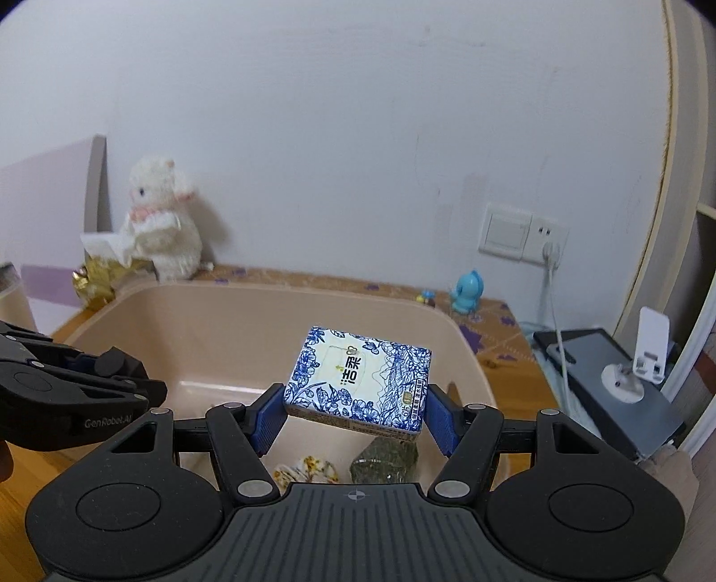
The beige bin seen at [219, 344] sits, compared with the blue-and-white tissue pack, to the left in the photo.
the beige bin seen at [219, 344] is the destination; in depth from the camera, the blue-and-white tissue pack goes farther
